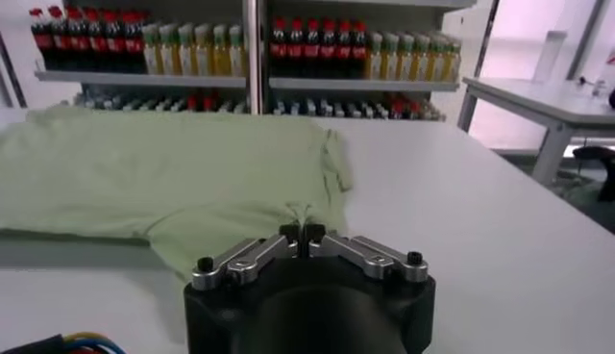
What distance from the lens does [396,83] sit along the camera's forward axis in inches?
56.31

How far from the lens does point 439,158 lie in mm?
520

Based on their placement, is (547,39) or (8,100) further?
(8,100)

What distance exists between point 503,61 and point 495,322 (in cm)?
227.2

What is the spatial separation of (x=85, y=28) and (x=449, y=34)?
5.447ft

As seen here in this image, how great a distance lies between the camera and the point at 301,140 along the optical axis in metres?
0.544

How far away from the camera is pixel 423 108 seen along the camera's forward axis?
5.224 feet

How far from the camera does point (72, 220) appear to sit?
1.044 ft

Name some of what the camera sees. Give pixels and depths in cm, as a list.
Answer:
- shirt (172, 172): 42.7 cm

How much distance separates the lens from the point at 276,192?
0.393 m

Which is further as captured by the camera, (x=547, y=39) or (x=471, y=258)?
(x=547, y=39)

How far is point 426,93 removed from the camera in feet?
5.824

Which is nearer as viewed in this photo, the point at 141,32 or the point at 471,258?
the point at 471,258

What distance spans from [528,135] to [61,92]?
10.553 ft

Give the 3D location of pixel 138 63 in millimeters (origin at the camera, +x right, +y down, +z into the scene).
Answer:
(-751, -508, 1378)

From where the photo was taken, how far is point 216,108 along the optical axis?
4.899ft

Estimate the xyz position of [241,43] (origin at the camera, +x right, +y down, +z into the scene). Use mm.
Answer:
(-298, -587, 1362)

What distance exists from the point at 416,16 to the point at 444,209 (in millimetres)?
1597
